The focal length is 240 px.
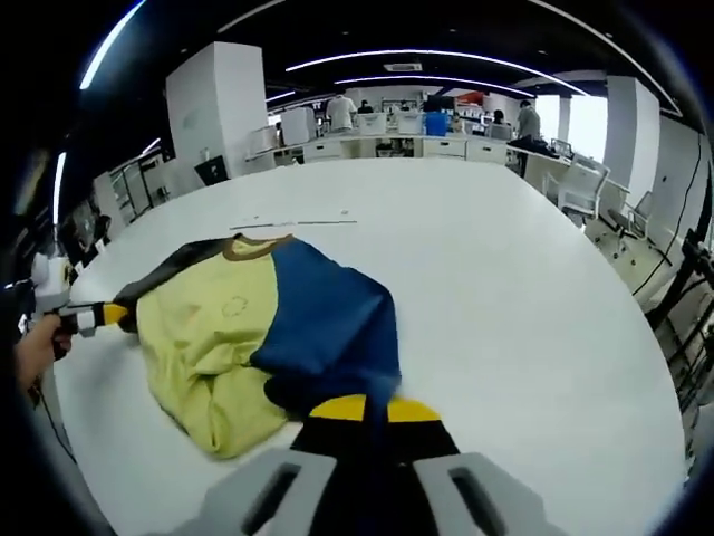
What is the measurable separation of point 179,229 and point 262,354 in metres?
0.637

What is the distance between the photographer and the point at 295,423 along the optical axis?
0.140 meters

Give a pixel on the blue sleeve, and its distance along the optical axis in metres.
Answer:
(324,329), 0.197 metres

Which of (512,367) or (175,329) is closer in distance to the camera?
(512,367)

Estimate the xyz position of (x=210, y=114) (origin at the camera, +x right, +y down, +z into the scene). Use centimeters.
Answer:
(-186.7, -199.4, 170.6)

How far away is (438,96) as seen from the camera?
4180 millimetres

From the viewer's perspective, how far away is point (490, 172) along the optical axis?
2.094 ft

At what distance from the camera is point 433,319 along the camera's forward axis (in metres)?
0.207

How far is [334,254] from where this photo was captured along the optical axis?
1.011ft

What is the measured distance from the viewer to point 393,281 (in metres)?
0.253

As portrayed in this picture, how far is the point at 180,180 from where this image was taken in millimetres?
2200

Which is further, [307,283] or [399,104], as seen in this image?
[399,104]

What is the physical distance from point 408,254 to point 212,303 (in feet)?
0.845

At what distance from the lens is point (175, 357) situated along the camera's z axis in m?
0.154

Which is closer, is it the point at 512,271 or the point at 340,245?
the point at 512,271

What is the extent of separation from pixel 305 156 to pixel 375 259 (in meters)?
2.277

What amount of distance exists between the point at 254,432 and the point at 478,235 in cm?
36.0

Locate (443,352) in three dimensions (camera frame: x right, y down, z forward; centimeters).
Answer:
(6.0, 5.5, 18.0)
